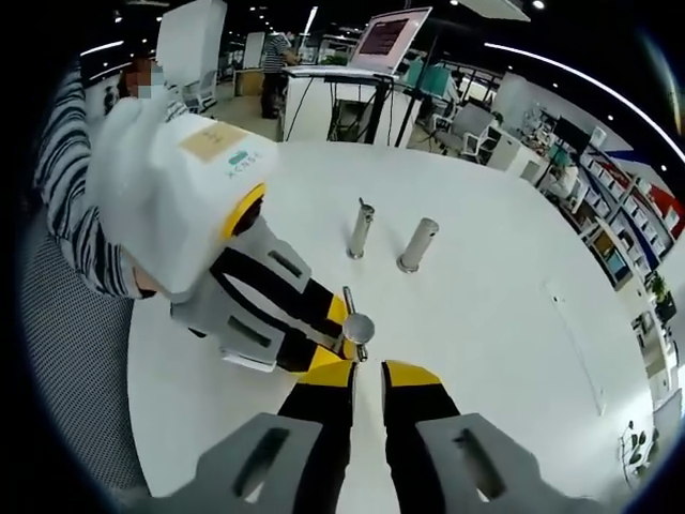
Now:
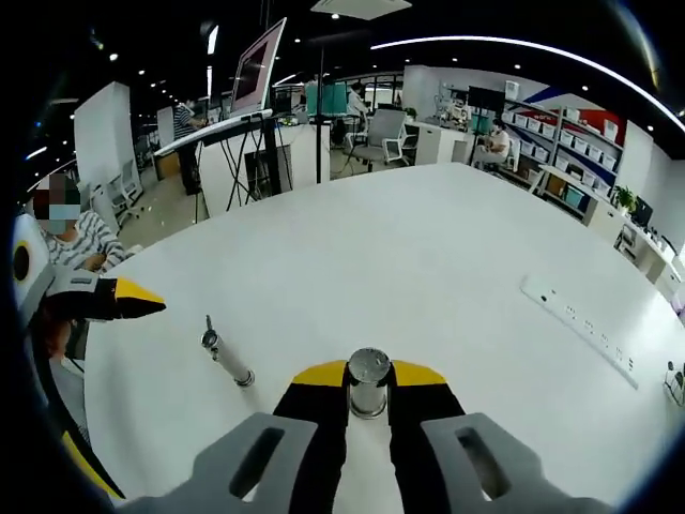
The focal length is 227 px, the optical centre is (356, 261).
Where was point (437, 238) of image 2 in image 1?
[497, 225]
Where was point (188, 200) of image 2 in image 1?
[264, 122]
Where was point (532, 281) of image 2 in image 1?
[551, 285]
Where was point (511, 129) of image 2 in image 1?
[584, 172]
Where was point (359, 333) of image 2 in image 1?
[438, 255]
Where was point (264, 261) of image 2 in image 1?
[376, 188]
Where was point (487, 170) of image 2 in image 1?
[549, 200]
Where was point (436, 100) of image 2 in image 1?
[525, 115]
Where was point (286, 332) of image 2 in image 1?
[391, 236]
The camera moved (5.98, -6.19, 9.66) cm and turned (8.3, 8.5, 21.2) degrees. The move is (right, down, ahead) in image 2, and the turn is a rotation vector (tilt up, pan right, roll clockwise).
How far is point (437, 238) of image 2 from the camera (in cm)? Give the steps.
Match in image 1: (497, 225)
Lens distortion: too large to triangulate
Depth ≈ 32.7 cm
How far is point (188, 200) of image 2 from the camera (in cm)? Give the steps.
Match in image 1: (264, 122)
Lens distortion: too large to triangulate
Depth ≈ 227.9 cm
